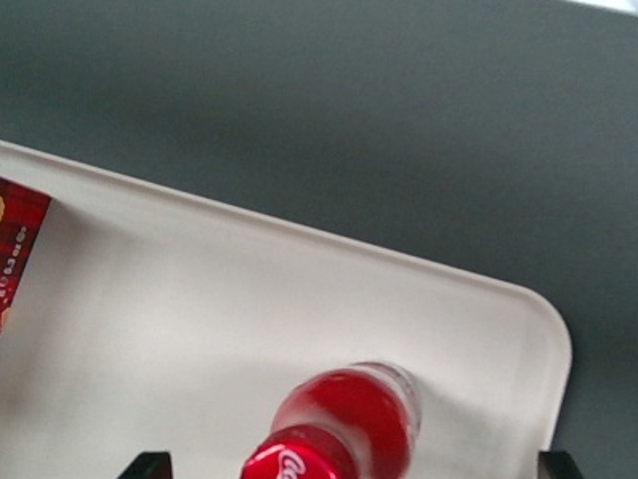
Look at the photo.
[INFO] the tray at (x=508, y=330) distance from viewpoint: 32.1 centimetres
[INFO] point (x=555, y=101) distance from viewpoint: 33.8 centimetres
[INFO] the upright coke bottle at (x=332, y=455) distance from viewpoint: 16.8 centimetres
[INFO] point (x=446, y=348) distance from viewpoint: 32.5 centimetres
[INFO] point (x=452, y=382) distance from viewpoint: 32.1 centimetres
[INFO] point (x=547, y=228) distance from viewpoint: 32.7 centimetres
